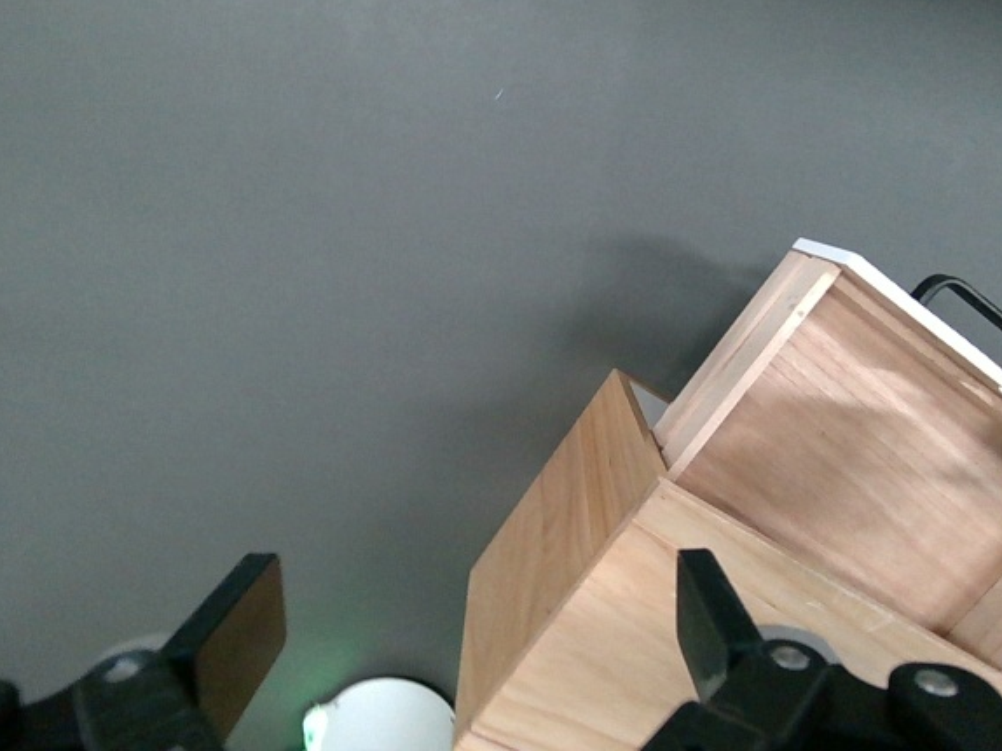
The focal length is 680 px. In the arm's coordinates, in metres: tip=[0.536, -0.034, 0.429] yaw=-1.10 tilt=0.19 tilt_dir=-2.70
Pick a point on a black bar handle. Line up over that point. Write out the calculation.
Black bar handle: at (941, 280)
Spot straight below the gripper: (516, 272)
Gap right in the picture ≈ 0.285 m
Gap up in the picture ≈ 0.017 m
Picture right, in the arm's axes = (cos(yaw), sin(yaw)) = (cos(-1.10), sin(-1.10)) = (0.454, -0.891)
Picture up, in the arm's axes = (-sin(yaw), cos(yaw)) = (0.891, 0.454)
Move = gap right × picture right + gap up × picture up = 0.285 × (0.454, -0.891) + 0.017 × (0.891, 0.454) = (0.145, -0.246) m
New position = tip + move = (0.536, -0.034) + (0.145, -0.246) = (0.681, -0.280) m
Distance to move = √(0.145² + (-0.246)²) = 0.286 m
Lined up already (within 0.02 m)? 0.286 ≥ 0.02, so no
